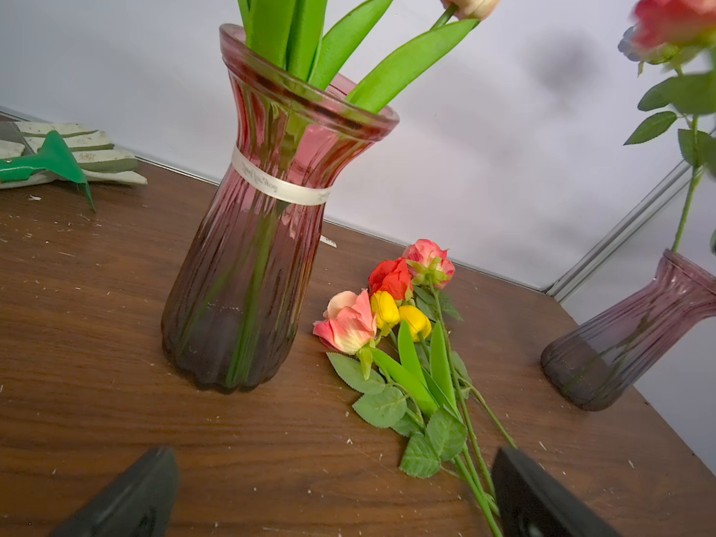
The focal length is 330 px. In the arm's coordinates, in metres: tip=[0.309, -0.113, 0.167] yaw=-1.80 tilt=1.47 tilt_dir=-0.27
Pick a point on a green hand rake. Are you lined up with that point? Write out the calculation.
Green hand rake: at (46, 161)
Spot straight below the gripper: below the picture
Offset right in the picture ≈ -0.239 m
Offset up in the picture ≈ 0.252 m
Picture right, in the arm's axes = (cos(yaw), sin(yaw)) = (cos(-1.80), sin(-1.80)) = (-0.227, -0.974)
Picture up, in the arm's axes = (-sin(yaw), cos(yaw)) = (0.974, -0.227)
Move = offset right × picture right + offset up × picture up = -0.239 × (-0.227, -0.974) + 0.252 × (0.974, -0.227) = (0.300, 0.176) m
Goal = tip + move = (0.309, -0.113) + (0.300, 0.176) = (0.609, 0.063) m
Distance to move = √(0.300² + 0.176²) = 0.348 m
Lined up (within 0.02 m)? 0.348 ≥ 0.02, so no
